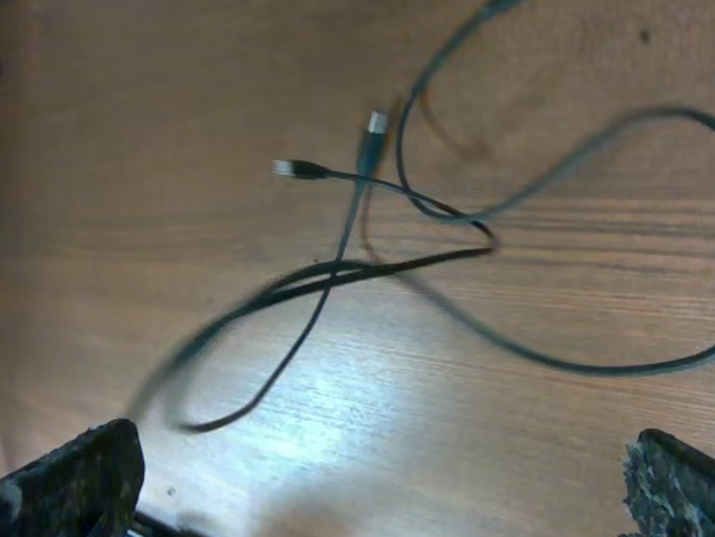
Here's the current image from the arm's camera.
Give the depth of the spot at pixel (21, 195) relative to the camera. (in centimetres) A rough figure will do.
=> 64 cm
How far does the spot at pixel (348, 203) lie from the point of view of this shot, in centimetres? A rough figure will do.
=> 35 cm
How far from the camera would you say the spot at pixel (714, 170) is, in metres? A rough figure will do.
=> 0.22 m
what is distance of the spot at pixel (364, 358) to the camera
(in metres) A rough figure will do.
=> 0.37 m
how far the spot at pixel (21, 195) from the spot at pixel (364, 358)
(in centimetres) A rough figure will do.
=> 52 cm
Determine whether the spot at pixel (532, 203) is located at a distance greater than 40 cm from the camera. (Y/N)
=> N
